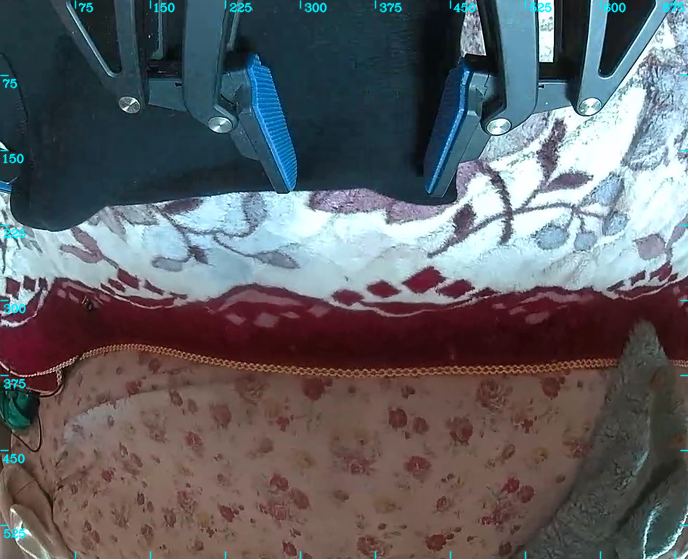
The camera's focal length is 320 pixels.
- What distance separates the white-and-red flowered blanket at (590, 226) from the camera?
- 17.1 centimeters
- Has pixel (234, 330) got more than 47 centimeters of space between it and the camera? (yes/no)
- no
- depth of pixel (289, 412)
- 31.9 centimeters
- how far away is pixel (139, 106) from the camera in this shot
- 6.6 centimeters
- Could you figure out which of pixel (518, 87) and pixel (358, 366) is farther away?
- pixel (358, 366)
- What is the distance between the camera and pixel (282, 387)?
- 32.8 centimeters
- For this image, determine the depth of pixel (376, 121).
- 11.0 centimeters
